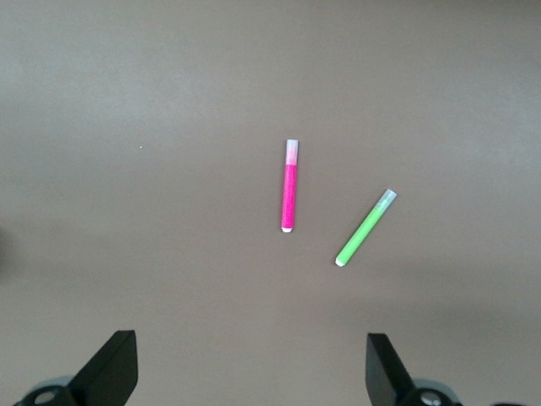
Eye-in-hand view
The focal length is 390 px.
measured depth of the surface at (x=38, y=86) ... 0.57 m
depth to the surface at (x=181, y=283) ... 0.59 m
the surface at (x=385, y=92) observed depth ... 0.55 m
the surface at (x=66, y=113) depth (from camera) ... 0.57 m
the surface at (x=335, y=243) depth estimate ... 0.58 m
